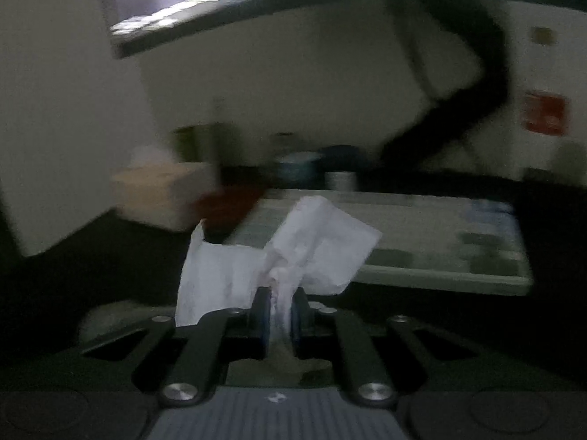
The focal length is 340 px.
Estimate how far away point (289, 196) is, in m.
0.412
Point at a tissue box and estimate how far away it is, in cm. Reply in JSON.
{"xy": [157, 196], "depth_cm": 42.1}
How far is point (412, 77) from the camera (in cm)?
44.8
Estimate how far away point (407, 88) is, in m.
0.460
